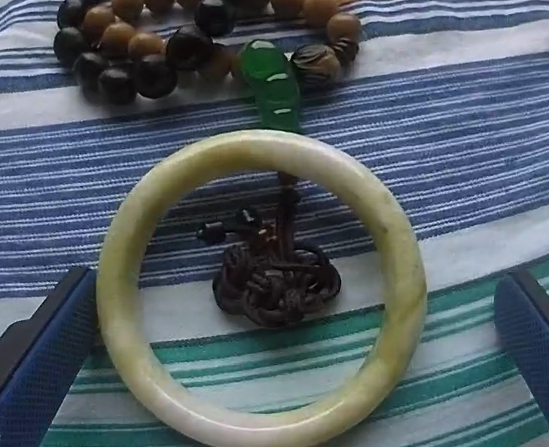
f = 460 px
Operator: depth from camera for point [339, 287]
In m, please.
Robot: 0.111 m.
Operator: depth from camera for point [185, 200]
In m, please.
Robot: 0.122 m.
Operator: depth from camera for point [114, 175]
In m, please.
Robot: 0.125 m.
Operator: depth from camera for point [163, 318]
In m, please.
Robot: 0.113 m.
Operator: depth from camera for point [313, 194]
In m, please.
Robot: 0.122 m.
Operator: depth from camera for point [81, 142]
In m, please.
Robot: 0.128 m.
